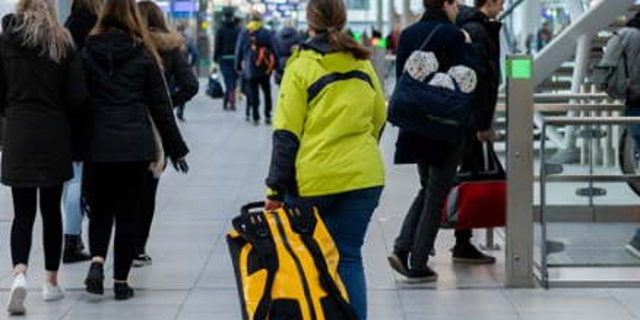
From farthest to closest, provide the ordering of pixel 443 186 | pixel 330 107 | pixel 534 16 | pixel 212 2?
pixel 212 2 → pixel 534 16 → pixel 443 186 → pixel 330 107

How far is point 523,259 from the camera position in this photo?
8297mm

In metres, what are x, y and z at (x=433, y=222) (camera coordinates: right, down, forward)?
(0.62, 0.34, 8.25)

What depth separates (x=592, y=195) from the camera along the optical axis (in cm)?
875

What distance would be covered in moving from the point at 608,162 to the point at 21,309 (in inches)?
140

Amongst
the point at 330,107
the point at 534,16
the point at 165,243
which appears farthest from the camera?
the point at 534,16

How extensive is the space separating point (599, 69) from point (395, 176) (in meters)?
6.61

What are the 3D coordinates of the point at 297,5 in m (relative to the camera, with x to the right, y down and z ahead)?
(-1.18, -8.09, 78.86)

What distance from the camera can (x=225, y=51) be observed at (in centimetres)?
2865

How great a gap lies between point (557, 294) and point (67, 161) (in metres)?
2.69

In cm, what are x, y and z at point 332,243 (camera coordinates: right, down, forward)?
(5, 34, 611)

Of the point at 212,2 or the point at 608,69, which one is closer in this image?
the point at 608,69

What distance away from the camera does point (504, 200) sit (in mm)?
8545

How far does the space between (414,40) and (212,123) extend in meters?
17.0

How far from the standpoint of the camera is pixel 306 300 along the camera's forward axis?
19.3 feet

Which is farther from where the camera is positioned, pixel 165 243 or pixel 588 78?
pixel 588 78

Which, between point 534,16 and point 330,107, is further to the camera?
point 534,16

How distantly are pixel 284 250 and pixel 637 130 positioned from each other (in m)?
3.29

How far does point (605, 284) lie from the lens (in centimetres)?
838

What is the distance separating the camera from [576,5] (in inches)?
697

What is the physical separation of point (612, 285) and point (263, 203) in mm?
2852

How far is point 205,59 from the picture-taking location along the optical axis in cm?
5422

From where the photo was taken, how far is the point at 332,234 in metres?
6.45
